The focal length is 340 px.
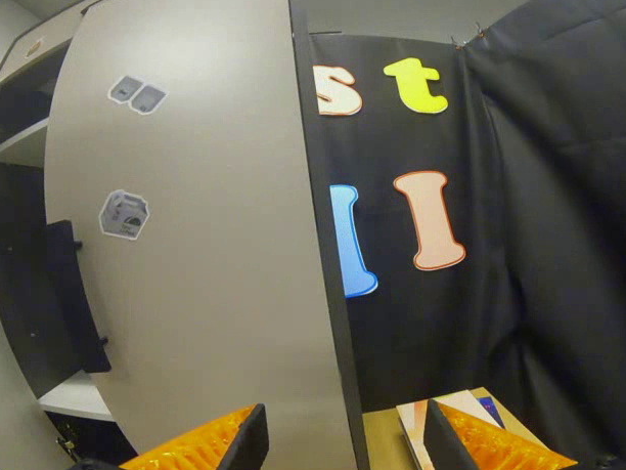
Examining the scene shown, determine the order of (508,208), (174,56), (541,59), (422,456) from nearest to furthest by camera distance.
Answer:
(174,56) → (422,456) → (541,59) → (508,208)

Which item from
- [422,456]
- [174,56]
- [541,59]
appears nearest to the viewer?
[174,56]

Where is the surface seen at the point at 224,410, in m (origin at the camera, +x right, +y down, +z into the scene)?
(-0.089, 0.183, 0.258)

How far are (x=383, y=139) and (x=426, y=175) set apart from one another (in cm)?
17.3

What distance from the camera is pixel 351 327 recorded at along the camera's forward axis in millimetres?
790

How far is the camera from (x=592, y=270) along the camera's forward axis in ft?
1.89

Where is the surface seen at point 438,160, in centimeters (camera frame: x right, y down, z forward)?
(37.8, -27.0, 92.9)

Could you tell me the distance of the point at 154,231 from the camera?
0.25 m

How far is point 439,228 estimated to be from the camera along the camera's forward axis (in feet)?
2.91

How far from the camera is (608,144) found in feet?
1.60

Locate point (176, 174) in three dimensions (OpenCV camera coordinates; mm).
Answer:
(-113, -59, 251)

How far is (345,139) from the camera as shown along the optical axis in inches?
34.32

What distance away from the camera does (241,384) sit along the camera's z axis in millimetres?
262

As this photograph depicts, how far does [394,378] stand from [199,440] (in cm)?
85.6

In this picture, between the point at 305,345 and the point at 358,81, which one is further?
the point at 358,81

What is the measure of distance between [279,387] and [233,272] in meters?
0.13

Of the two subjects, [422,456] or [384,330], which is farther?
[384,330]

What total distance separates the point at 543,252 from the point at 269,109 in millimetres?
844

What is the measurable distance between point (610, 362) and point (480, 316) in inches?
18.08

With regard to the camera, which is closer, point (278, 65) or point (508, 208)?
point (278, 65)

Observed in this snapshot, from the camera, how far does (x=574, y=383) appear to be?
58.4 centimetres

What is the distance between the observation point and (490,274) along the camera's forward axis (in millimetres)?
911

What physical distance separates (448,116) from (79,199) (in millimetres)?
1074
